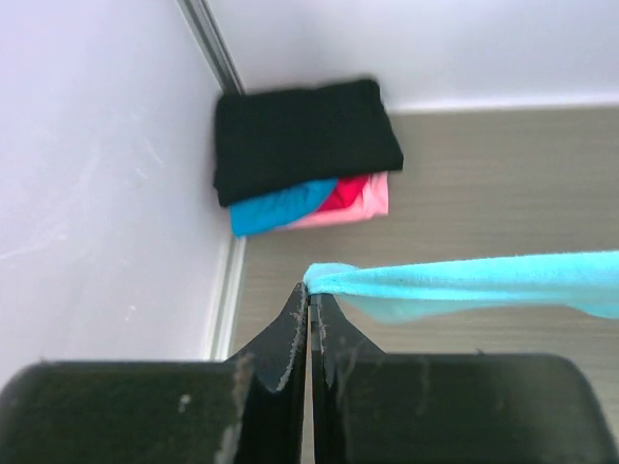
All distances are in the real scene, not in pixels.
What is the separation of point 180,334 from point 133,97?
1.015 feet

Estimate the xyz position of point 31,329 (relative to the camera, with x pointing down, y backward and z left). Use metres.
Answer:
(0.080, -0.345, 0.230)

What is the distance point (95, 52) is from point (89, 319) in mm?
263

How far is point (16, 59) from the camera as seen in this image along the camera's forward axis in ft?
1.087

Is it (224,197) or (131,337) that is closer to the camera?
(131,337)

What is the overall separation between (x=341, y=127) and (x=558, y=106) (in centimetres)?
37.9

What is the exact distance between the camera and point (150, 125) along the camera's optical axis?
50.7 cm

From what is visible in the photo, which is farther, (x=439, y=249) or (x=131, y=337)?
(x=439, y=249)

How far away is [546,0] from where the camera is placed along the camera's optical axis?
545 millimetres

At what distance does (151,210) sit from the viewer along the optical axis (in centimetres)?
51.1

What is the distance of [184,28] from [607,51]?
24.26 inches

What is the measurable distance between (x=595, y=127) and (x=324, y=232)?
0.473 metres

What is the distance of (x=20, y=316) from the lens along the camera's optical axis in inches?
13.18

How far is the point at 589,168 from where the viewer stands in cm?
63.1

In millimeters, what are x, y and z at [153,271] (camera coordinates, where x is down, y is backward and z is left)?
(48, -513, 190)

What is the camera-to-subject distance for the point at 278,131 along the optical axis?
64.6 cm

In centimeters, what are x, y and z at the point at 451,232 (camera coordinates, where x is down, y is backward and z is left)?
(0.0, -63.0, -21.7)

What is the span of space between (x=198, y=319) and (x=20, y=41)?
407 millimetres

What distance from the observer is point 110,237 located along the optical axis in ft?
1.436

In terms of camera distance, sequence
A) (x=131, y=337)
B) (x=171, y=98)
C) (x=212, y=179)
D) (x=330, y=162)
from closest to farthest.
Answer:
(x=131, y=337) → (x=171, y=98) → (x=330, y=162) → (x=212, y=179)

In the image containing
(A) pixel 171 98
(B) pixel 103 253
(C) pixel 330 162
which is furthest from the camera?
(C) pixel 330 162

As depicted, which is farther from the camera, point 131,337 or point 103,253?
point 131,337

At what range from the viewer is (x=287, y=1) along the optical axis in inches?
23.55
